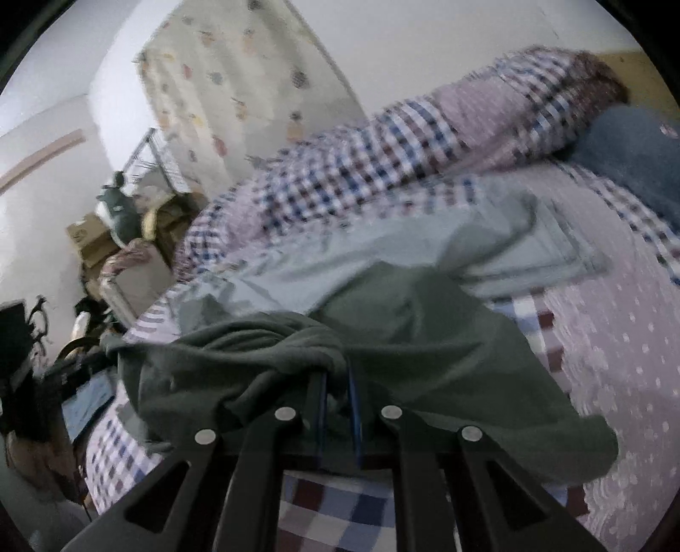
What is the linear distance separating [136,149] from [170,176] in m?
0.364

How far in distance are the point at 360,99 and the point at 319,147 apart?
397mm

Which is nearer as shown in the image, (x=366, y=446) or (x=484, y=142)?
(x=366, y=446)

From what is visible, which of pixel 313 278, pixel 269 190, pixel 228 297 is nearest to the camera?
pixel 313 278

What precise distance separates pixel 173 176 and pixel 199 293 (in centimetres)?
134.0

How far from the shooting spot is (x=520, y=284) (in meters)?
0.252

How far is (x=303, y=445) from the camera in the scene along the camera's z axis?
6.7 centimetres

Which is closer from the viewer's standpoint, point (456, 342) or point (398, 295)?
point (456, 342)

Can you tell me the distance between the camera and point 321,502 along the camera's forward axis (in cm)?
15.4

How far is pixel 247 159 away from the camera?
1.231m

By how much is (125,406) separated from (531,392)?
644 millimetres

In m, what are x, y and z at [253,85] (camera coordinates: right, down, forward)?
(-0.416, -1.055, 0.964)

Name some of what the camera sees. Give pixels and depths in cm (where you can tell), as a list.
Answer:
- blue pillow (629, 157)
- metal rack (151, 150): 123.9 cm
- pale garment (381, 250): 43.0 cm

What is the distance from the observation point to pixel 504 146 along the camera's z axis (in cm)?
49.1

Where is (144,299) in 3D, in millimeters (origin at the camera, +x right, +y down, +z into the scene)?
(-1086, 30, 1204)

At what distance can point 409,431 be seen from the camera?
0.224 feet

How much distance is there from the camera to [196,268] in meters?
1.005

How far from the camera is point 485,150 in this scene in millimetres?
516
